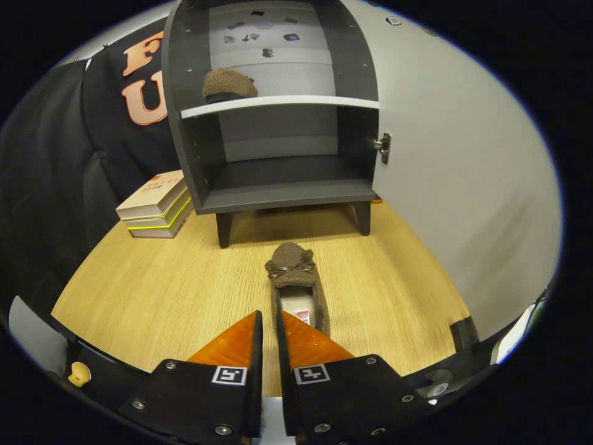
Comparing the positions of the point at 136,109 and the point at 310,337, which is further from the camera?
the point at 136,109

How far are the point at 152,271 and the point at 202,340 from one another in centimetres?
22.8

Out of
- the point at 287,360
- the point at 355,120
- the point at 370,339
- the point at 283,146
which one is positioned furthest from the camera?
the point at 283,146

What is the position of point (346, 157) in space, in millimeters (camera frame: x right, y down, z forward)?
(146, -210, 538)

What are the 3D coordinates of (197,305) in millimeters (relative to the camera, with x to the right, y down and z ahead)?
(-166, 165, 290)

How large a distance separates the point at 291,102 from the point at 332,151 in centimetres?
37.0

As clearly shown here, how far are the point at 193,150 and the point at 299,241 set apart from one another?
0.302 metres

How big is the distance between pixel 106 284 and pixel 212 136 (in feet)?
1.617

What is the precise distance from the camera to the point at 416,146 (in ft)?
0.765

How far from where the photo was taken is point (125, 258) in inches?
14.86

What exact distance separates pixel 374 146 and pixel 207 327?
453 mm

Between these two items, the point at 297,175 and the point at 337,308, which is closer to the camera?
the point at 337,308

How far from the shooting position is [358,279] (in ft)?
1.135

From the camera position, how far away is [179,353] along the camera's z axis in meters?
0.205

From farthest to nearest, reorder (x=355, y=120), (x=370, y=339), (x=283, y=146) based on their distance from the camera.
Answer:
(x=283, y=146), (x=355, y=120), (x=370, y=339)

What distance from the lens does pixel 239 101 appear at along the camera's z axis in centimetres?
23.7

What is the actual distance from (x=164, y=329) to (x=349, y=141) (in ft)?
2.061

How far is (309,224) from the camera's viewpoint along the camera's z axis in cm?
49.6

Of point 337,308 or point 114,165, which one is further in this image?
point 114,165

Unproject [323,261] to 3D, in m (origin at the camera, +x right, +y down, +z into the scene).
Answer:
(0.055, 0.086, 0.388)

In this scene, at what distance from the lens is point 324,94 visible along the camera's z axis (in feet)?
1.568

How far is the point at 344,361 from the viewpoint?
68mm

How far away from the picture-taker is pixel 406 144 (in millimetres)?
254
